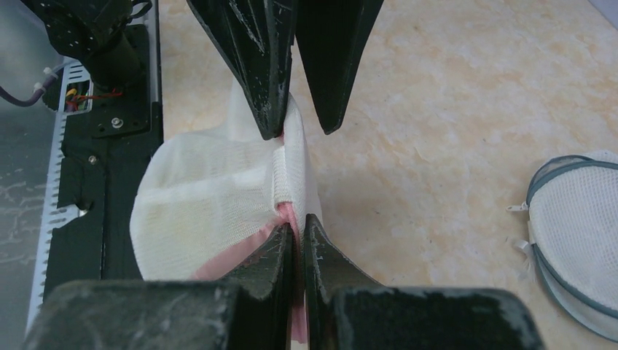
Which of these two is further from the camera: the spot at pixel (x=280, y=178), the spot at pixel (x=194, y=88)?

The spot at pixel (x=194, y=88).

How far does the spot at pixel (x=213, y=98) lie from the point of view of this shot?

16.8 inches.

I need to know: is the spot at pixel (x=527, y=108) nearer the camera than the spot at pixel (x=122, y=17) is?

No.

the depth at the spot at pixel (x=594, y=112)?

16.7 inches.

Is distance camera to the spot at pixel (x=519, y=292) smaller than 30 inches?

Yes.

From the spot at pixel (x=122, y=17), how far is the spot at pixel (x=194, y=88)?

4.5 inches.

